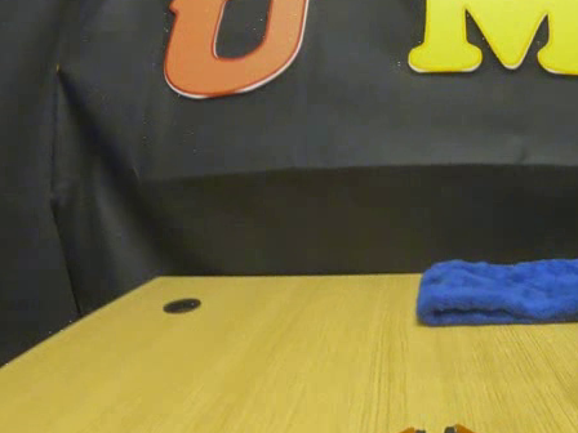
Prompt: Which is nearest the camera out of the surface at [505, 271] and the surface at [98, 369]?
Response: The surface at [98, 369]

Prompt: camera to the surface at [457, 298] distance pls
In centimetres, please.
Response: 38.5 cm

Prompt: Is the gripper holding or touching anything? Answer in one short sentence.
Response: No, the gripper doesn't appear to be holding or touching anything.

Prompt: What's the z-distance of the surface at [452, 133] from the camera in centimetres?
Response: 54.2 cm

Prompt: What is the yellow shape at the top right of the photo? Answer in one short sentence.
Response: It is a yellow letter M on the black backdrop.

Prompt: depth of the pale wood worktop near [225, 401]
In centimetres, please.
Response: 29.0 cm

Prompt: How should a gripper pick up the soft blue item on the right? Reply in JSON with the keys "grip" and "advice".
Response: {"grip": "gentle pinch", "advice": "Close on the folded fabric from above, catching all its layers so that it doesn't unfold, then lift slowly."}

